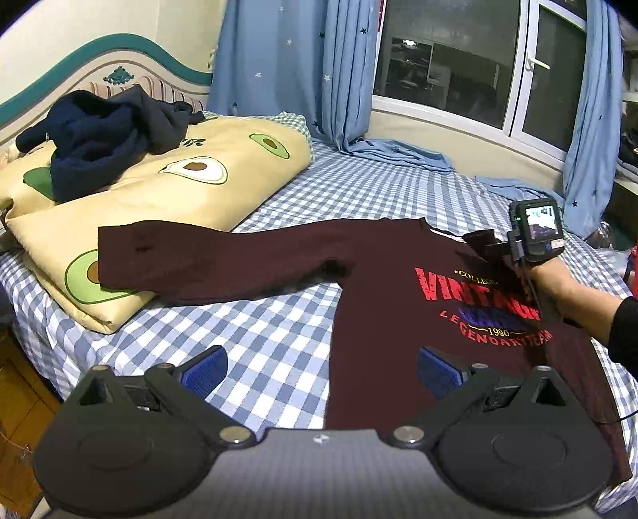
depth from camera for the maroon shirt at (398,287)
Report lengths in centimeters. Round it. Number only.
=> 47
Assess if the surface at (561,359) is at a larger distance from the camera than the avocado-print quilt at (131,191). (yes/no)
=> No
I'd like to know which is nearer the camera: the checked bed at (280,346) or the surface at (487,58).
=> checked bed at (280,346)
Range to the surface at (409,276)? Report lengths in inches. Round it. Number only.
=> 20
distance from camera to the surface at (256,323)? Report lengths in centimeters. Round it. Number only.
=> 38
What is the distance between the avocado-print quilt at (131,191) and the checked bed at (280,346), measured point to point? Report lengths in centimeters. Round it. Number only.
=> 38
